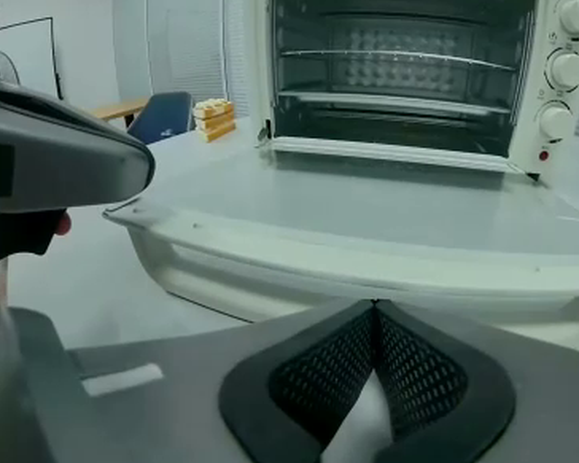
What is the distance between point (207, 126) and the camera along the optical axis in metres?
0.436

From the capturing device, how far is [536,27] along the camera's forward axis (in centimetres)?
9.4

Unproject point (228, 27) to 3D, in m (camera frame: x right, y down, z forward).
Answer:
(-0.403, -1.008, 1.022)

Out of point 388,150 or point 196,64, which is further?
point 196,64

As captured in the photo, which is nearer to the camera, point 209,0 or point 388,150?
point 388,150

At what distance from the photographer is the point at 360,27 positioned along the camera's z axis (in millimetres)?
344

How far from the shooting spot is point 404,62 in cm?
34.7

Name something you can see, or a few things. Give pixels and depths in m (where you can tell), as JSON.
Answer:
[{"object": "oven", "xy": [409, 66], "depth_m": 0.346}, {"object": "handle", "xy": [377, 266]}]

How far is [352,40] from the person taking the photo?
14.55 inches

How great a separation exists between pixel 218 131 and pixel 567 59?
0.558 meters

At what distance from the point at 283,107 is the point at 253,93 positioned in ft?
0.155

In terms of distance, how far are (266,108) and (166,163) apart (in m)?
0.198

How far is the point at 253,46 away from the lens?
25.0 centimetres

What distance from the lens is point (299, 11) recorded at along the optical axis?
272 mm

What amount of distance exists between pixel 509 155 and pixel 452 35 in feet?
0.931

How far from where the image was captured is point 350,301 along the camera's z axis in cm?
10.7

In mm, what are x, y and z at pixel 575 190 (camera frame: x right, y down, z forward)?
(367, -36, 163)

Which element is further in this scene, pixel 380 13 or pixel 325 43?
pixel 325 43
